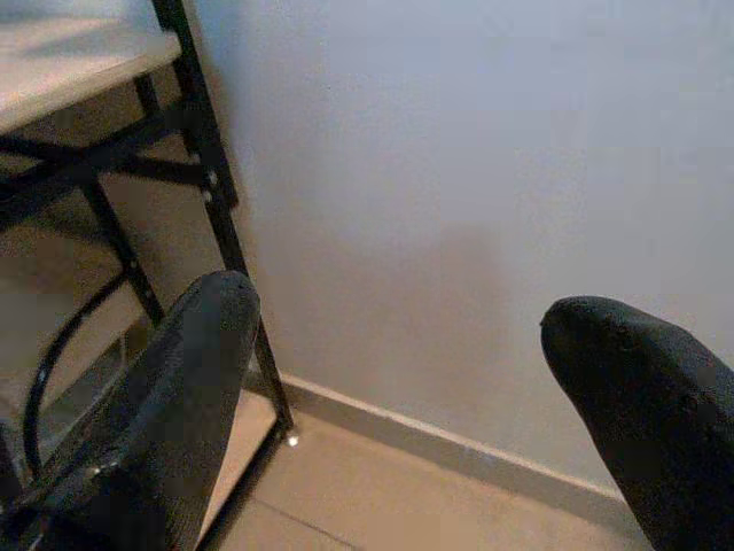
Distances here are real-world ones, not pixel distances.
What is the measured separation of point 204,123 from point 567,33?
35.8 cm

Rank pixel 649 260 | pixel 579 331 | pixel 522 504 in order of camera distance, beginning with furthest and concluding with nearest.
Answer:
pixel 522 504 > pixel 649 260 > pixel 579 331

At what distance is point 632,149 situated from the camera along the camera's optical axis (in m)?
0.383

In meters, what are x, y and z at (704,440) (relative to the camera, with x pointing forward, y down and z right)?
(0.060, 0.022, 0.044)

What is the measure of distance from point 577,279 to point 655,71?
0.209 meters

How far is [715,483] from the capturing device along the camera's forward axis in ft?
0.197

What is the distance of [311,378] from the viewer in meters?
0.863

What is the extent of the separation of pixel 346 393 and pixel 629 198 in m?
0.586

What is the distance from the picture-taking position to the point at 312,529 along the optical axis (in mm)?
775

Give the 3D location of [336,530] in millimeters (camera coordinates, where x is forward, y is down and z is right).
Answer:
(770, 426, -55)

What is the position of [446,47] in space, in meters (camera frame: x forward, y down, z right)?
(0.392, -0.193, 0.066)

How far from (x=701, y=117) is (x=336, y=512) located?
29.51 inches

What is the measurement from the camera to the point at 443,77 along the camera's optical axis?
410 millimetres

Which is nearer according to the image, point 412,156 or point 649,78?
point 649,78

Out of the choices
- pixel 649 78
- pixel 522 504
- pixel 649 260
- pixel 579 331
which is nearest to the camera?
pixel 579 331

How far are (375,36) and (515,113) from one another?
0.465 feet

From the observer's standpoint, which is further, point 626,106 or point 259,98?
point 259,98

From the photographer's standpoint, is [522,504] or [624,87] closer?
[624,87]

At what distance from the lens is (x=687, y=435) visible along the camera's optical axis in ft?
0.207

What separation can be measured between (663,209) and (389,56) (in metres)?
0.277

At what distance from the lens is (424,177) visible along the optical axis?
48.2 cm

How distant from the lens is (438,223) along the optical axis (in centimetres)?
51.2

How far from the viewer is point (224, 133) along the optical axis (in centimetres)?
55.7
